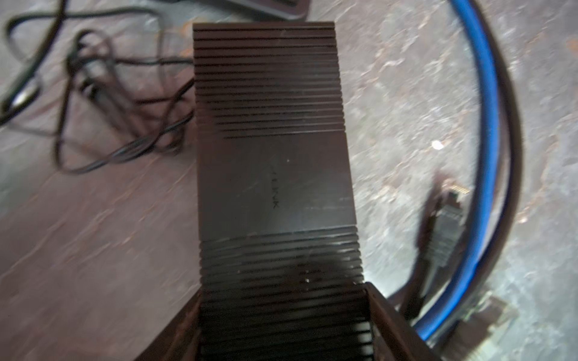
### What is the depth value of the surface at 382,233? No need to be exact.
114 millimeters.

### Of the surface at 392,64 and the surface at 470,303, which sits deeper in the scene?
The surface at 392,64.

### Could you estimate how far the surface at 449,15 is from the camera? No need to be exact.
136 millimeters.

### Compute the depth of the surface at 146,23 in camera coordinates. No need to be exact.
119 millimeters.

